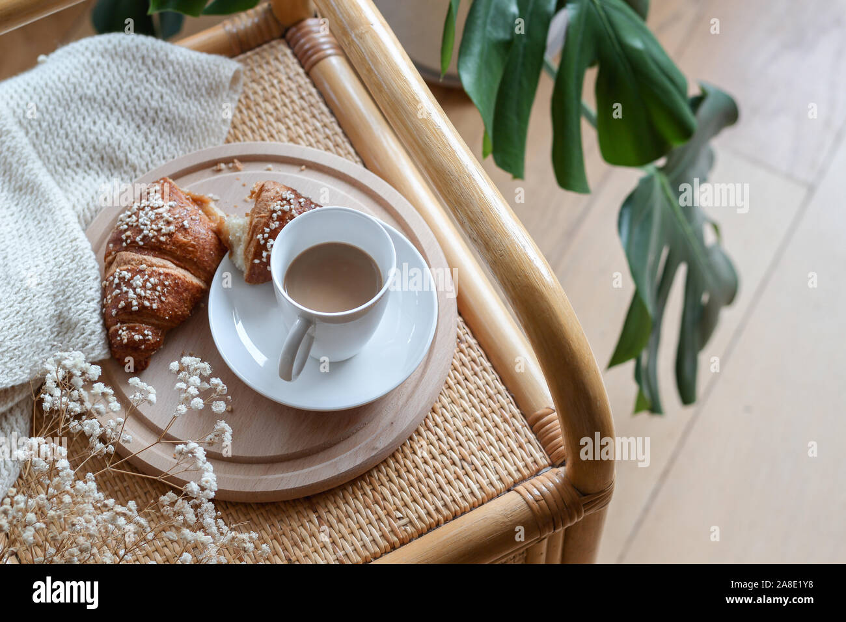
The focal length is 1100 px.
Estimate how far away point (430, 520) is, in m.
0.701
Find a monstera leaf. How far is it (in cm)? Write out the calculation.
Location: (673, 247)
Edges: (652, 410), (703, 84)
Apparent span = √((703 - 652)² + (410 - 84)²) = 330 px
Actual span ≈ 28.5 cm
Depth = focal length · actual span / apparent span = 1100 · 28.5 / 330 = 95.0 cm
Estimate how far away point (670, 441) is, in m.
1.119
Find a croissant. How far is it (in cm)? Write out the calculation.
Location: (157, 267)
Edges: (123, 360), (185, 193)
Apparent span = √((185 - 123)² + (360 - 193)²) = 178 px
Actual span ≈ 11.6 cm
Depth = focal length · actual span / apparent span = 1100 · 11.6 / 178 = 71.7 cm
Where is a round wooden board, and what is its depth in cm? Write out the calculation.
Location: (257, 419)
Edges: (272, 500), (293, 145)
Apparent span = √((293 - 272)² + (500 - 145)²) = 356 px
Actual span ≈ 23.0 cm
Depth = focal length · actual span / apparent span = 1100 · 23.0 / 356 = 71.1 cm
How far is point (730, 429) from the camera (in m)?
1.122
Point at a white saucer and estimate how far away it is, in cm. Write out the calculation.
Location: (345, 378)
Edges: (215, 343), (433, 336)
Apparent span = √((433 - 215)² + (343 - 336)²) = 218 px
Actual span ≈ 14.0 cm
Depth = focal length · actual span / apparent span = 1100 · 14.0 / 218 = 70.6 cm
